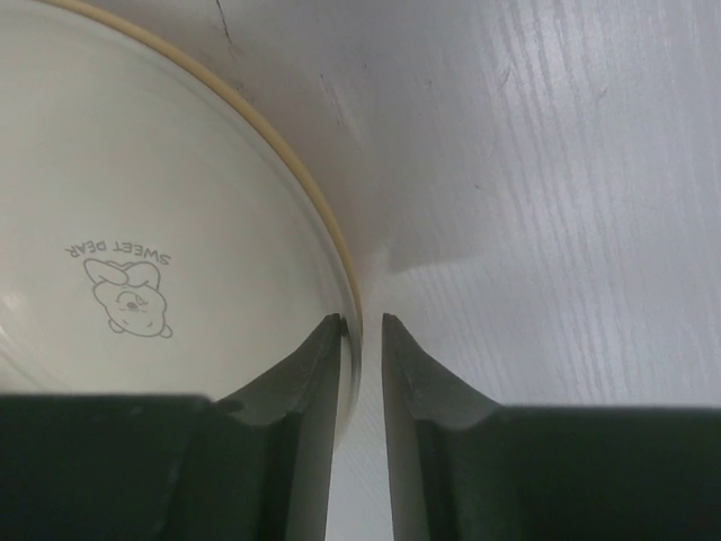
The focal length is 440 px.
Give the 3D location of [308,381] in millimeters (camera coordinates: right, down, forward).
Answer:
(-11, 22, 92)

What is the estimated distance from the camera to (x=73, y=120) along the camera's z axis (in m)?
0.151

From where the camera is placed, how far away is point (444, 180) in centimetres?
14.7

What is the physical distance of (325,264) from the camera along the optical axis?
165mm

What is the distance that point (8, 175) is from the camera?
168mm

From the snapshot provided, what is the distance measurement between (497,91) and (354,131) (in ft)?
0.151

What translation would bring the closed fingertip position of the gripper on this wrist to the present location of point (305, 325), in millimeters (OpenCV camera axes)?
(-22, 2, 32)

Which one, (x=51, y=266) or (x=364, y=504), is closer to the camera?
(x=51, y=266)

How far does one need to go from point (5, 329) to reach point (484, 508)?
24.7 centimetres

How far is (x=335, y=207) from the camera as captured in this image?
0.521ft

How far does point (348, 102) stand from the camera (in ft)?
0.463

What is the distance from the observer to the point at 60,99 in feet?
0.485

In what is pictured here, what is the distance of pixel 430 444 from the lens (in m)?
0.055

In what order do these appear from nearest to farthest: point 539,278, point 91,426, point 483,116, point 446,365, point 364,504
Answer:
point 91,426, point 483,116, point 539,278, point 446,365, point 364,504

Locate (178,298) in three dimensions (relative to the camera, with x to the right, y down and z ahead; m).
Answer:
(-0.077, 0.009, 0.185)

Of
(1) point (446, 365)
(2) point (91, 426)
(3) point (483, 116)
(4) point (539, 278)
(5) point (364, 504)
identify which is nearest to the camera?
(2) point (91, 426)

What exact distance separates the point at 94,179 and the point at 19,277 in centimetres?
7.2

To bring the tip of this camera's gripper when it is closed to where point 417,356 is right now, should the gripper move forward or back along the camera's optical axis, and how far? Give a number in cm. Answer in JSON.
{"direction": "back", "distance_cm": 4.5}

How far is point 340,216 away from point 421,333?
58mm

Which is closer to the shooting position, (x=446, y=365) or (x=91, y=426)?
(x=91, y=426)

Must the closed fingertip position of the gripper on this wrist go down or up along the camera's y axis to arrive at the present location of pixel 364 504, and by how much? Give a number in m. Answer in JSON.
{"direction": "down", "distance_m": 0.112}

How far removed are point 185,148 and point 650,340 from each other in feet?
0.604

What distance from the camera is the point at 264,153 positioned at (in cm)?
14.7

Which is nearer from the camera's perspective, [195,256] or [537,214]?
[537,214]

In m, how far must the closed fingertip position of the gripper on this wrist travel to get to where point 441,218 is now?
0.048

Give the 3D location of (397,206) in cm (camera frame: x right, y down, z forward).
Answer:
(1.2, -2.4, 15.4)

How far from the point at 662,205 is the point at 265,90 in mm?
134
